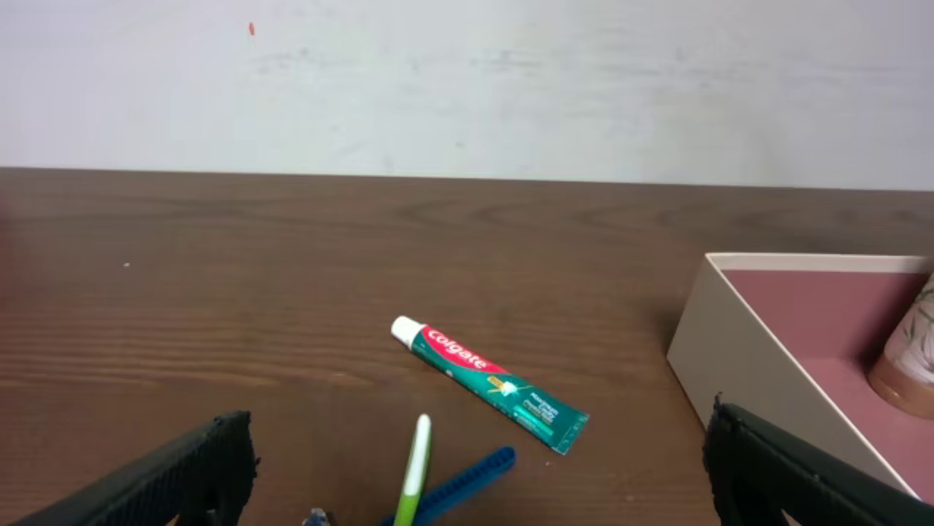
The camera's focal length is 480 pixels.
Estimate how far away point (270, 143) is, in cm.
57.1
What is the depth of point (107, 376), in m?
0.310
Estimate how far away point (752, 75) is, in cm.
55.6
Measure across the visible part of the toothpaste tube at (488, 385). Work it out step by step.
Actual span: about 14.3 cm
Endpoints: (392, 331), (577, 436)
Apparent span = sqrt((577 - 392)^2 + (436 - 331)^2) = 213 px
